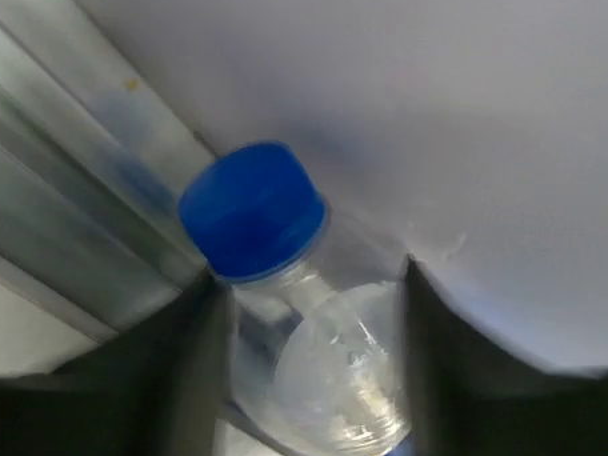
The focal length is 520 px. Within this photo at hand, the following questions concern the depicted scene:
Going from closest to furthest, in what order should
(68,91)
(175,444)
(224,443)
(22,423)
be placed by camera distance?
(22,423) < (175,444) < (68,91) < (224,443)

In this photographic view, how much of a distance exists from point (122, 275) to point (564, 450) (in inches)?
4.24

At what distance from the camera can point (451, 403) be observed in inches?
3.22

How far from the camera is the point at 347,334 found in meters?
0.13

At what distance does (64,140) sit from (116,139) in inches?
0.46

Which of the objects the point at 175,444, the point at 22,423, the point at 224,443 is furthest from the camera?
the point at 224,443

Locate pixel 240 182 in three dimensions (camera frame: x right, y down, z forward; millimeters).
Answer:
(-14, -10, 115)

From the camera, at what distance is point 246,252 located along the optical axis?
0.11 m

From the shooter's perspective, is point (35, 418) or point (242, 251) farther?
point (242, 251)

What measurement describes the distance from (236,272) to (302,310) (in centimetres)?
2.6

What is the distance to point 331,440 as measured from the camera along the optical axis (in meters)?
0.13

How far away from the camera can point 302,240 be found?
113mm

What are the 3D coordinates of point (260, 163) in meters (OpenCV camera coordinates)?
(-0.010, -0.014, 0.117)

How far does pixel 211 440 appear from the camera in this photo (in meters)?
0.12

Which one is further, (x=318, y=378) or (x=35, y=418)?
(x=318, y=378)

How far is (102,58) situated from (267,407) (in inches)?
3.72

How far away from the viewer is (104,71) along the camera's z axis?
0.12 metres

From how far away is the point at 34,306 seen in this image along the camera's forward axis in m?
0.12

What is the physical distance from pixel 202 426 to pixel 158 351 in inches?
1.36

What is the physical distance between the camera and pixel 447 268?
13.2 cm

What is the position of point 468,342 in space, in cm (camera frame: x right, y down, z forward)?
(2.8, 1.9, 8.7)

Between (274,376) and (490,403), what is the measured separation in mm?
82
